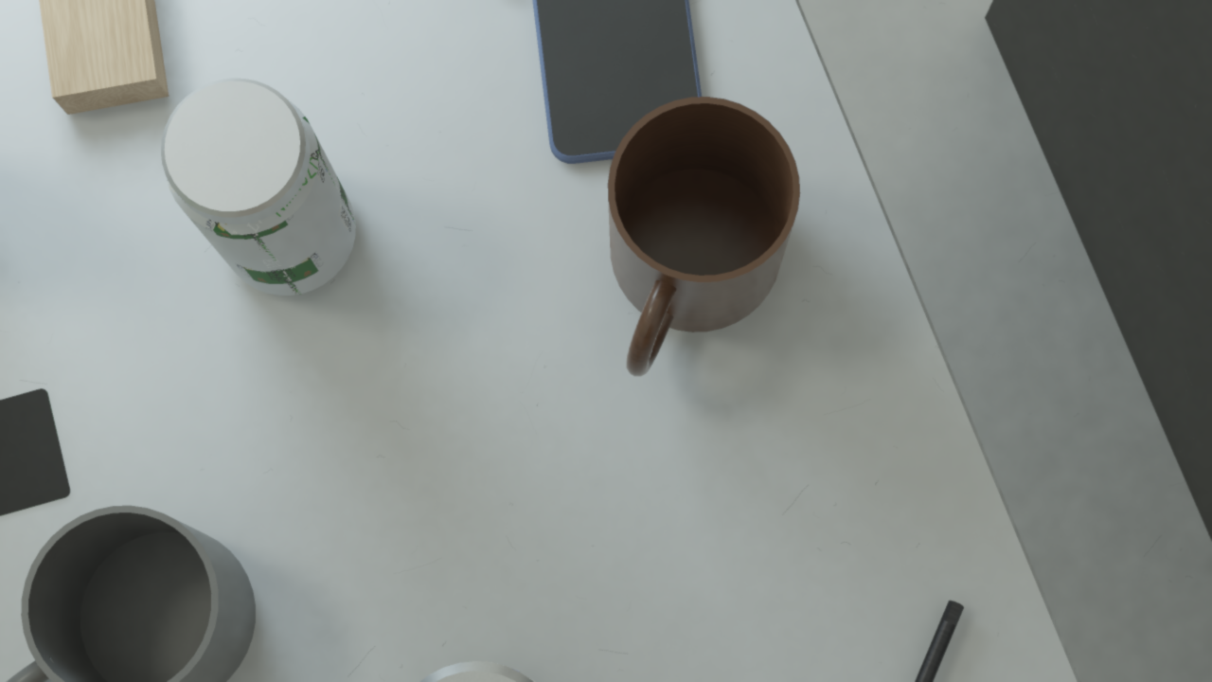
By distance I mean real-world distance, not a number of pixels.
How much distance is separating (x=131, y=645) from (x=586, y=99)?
0.334 metres

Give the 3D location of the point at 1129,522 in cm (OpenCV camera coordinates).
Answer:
(46.9, 16.2, 175.4)

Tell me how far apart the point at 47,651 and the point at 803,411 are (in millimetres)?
356

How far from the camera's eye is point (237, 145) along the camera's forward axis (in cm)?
80.5

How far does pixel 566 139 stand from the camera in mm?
941

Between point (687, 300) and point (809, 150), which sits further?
point (809, 150)

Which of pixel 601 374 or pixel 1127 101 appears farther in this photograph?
pixel 1127 101

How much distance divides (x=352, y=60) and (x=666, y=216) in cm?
17.3

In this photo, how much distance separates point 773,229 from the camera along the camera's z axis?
0.935 metres

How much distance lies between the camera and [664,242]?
93.4 centimetres

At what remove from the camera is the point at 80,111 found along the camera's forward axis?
0.953 meters

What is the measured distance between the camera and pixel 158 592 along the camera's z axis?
0.904 metres

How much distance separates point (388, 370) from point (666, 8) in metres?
0.222

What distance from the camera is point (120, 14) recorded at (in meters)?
0.937

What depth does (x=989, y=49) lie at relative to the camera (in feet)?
6.051

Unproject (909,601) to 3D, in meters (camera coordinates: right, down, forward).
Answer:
(0.140, 0.120, 0.902)

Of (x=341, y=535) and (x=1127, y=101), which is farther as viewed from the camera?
(x=1127, y=101)
